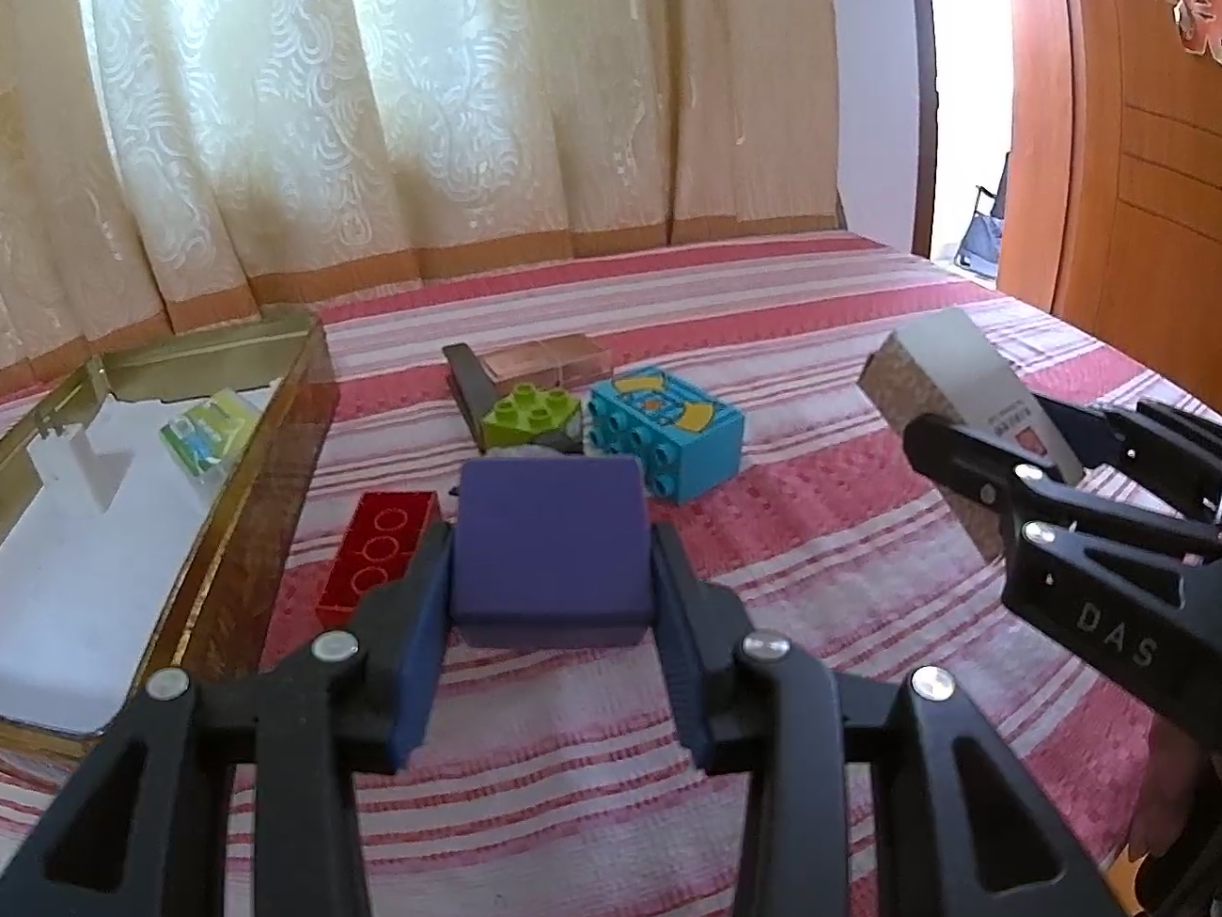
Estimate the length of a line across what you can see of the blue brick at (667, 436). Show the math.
Physical size: about 7.5 cm
Edges: (589, 393), (734, 474)
Apparent size = sqrt((734 - 589)^2 + (474 - 393)^2) = 166 px
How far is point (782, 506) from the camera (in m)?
0.225
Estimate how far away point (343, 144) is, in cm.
42.7
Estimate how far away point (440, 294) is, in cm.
49.5
